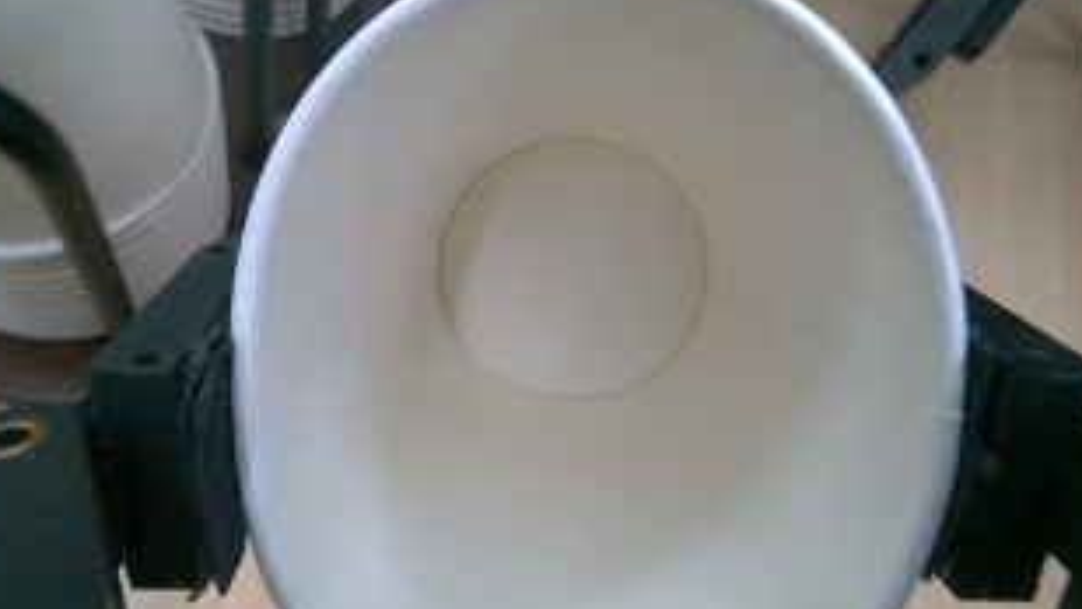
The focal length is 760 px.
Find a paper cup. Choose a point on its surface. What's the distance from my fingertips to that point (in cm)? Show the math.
Where the fingertips would meet: at (534, 316), depth ~ 11.4 cm
Paper cup: at (586, 302), depth ~ 14.2 cm
Forward = object depth - fingertip depth = 14.2 - 11.4 = 2.8 cm
Right of the fingertips ~ 1.2 cm
Down from the fingertips ~ -0.1 cm
Total distance = sqrt(forward**2 + right**2 + down**2) = sqrt(2.8**2 + 1.2**2 + (-0.1)**2) = 3.0 cm
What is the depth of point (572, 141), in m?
0.127
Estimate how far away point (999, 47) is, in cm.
33.3
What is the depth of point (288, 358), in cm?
8.1
